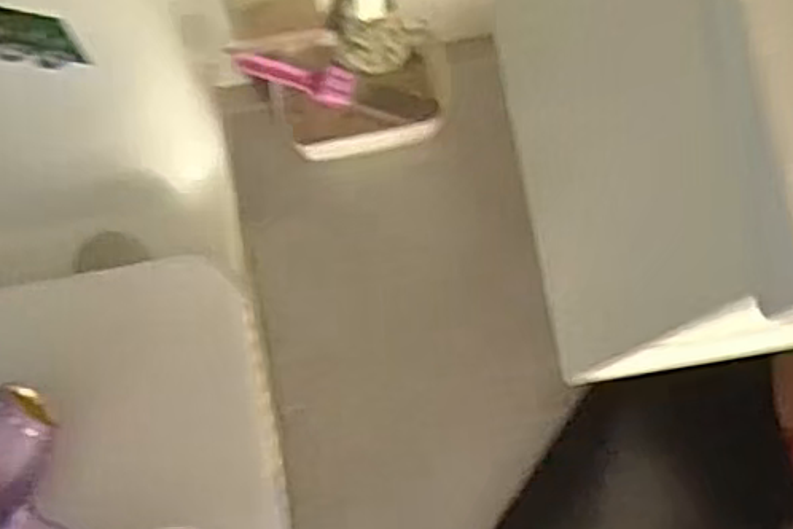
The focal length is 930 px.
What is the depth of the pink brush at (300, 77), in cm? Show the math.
Opposite edges: (233, 62), (356, 77)
Real size parallel to the image plane ≈ 15.4 cm
Size in the image = sqrt((356 - 233)^2 + (77 - 62)^2) = 124 px
Distance from the camera = focal length * real size / size in the image = 930 * 15.4 / 124 = 115.5 cm
